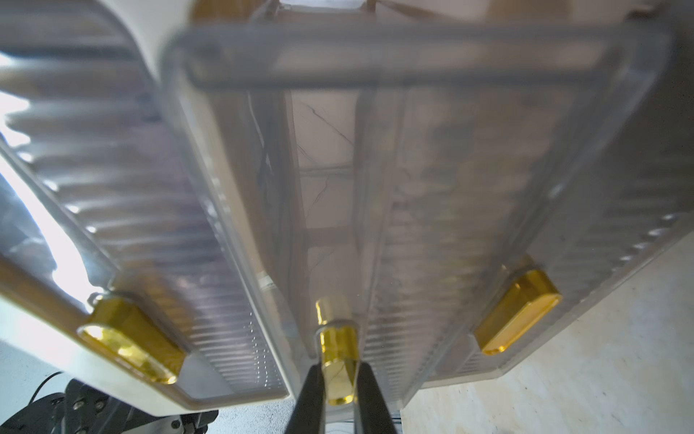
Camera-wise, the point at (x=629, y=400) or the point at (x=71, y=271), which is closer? Between the point at (x=629, y=400) and the point at (x=71, y=271), the one more in the foreground is the point at (x=71, y=271).
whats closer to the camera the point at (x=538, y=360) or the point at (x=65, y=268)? Of the point at (x=538, y=360) and the point at (x=65, y=268), the shallower in depth is the point at (x=65, y=268).
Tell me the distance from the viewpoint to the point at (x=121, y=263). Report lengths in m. From the viewpoint of this photo, the point at (x=121, y=263) is 0.069 metres away.
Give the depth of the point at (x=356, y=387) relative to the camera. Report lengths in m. The estimated depth of the point at (x=356, y=387) from the camera is 0.079 metres.
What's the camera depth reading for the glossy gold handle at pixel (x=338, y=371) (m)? The depth at the glossy gold handle at pixel (x=338, y=371) is 0.086 metres.
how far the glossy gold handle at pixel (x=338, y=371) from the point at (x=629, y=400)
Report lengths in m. The distance from the glossy gold handle at pixel (x=338, y=371) to the point at (x=629, y=400) is 0.134 metres.
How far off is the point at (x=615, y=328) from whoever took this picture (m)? The distance from the camera to the point at (x=615, y=328) is 0.112 metres.
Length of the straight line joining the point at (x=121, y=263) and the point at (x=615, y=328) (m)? Taking depth into account, the point at (x=121, y=263) and the point at (x=615, y=328) are 0.196 metres apart.
